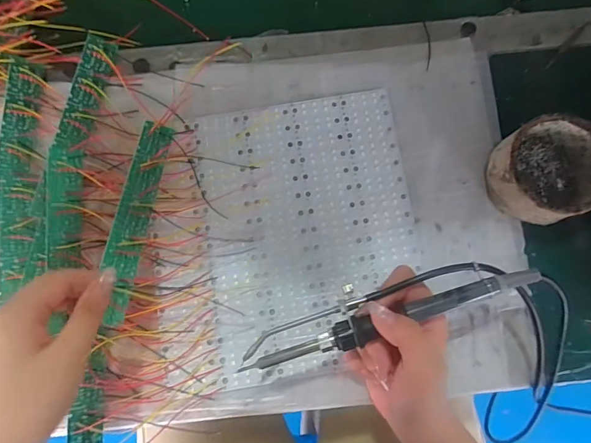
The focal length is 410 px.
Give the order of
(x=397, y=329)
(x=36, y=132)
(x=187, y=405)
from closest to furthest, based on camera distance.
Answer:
1. (x=397, y=329)
2. (x=187, y=405)
3. (x=36, y=132)

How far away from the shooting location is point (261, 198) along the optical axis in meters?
0.372

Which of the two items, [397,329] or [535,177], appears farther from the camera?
[535,177]

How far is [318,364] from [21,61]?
38.0cm

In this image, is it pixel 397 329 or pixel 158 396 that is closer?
pixel 397 329

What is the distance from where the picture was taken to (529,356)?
0.349 m

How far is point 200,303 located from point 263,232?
8.1 cm

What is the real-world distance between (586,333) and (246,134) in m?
0.344

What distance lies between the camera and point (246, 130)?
381mm

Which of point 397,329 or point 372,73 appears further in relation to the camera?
point 372,73

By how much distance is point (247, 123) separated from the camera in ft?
1.251

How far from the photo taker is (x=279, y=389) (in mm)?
351

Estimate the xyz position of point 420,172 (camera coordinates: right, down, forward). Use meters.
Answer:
(0.112, -0.044, 0.366)

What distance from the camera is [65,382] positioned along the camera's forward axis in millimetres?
275

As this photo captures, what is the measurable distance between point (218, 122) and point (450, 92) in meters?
0.218

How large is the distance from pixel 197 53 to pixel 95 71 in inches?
3.68

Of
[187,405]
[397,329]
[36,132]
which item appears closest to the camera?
[397,329]

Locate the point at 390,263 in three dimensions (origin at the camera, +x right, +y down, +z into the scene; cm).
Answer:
(8.3, 3.6, 36.0)

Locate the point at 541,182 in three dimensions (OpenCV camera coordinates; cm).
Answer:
(22.1, -3.6, 36.3)

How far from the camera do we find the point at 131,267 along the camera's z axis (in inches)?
12.96

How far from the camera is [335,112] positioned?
379 millimetres

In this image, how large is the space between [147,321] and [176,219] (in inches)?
3.53

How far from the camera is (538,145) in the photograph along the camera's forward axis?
14.43 inches
